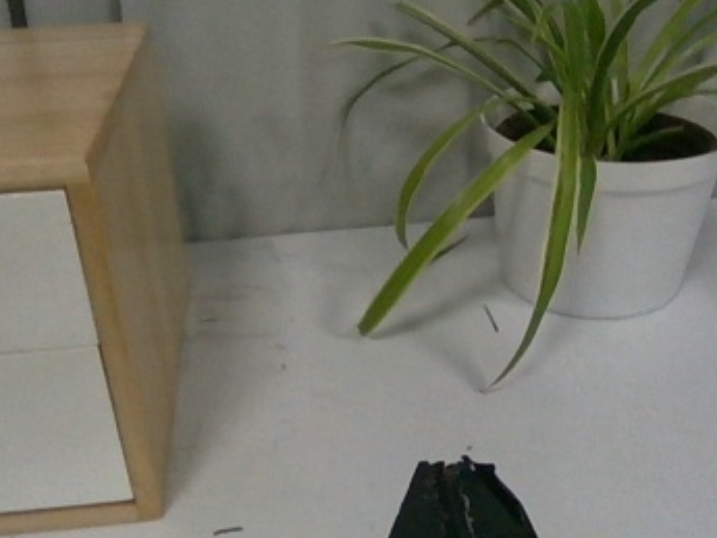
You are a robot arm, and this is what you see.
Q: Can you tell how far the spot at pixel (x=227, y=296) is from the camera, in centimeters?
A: Roughly 66.0 cm
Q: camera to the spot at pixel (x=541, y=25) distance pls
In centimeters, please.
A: Roughly 57.7 cm
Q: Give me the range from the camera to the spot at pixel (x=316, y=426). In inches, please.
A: Roughly 20.4 in
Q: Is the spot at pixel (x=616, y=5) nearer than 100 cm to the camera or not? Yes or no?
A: Yes
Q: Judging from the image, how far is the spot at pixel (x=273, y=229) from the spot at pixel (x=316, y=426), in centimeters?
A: Roughly 26.4 cm
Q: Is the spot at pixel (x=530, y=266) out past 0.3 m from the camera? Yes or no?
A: Yes
